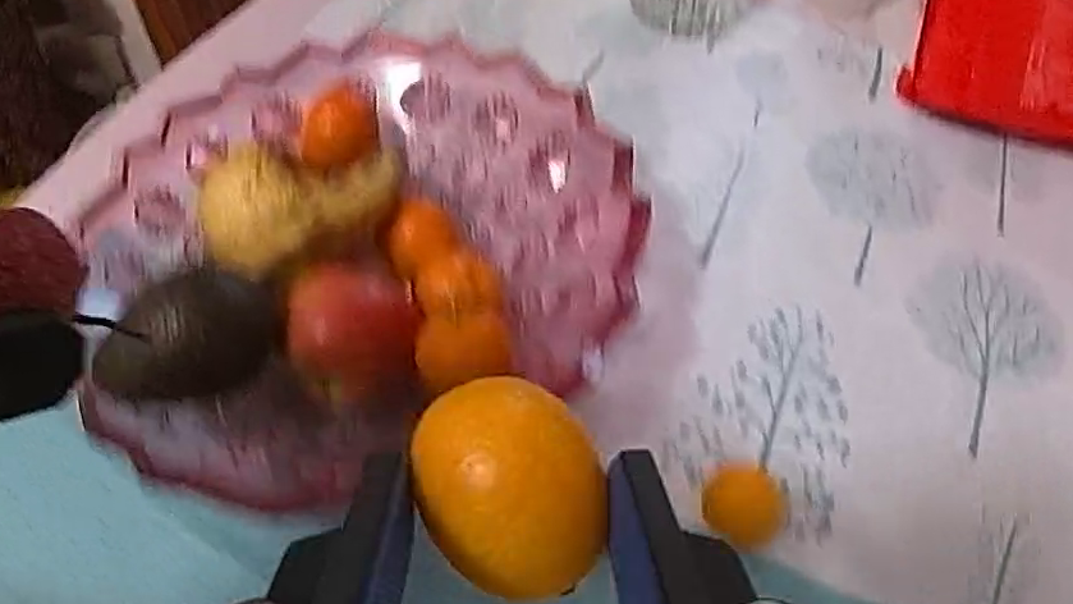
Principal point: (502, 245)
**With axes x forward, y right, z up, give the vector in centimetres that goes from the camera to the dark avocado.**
(28.9, -11.9, -2.5)

